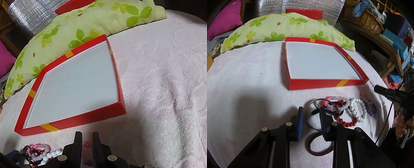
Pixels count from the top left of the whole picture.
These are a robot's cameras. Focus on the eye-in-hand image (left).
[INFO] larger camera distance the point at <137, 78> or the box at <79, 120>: point at <137, 78>
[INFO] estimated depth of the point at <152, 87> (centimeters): 18.7
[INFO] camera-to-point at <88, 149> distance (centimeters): 15.2
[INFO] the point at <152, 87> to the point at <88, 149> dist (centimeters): 14.1
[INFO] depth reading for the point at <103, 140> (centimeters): 15.4
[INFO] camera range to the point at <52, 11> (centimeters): 81.4
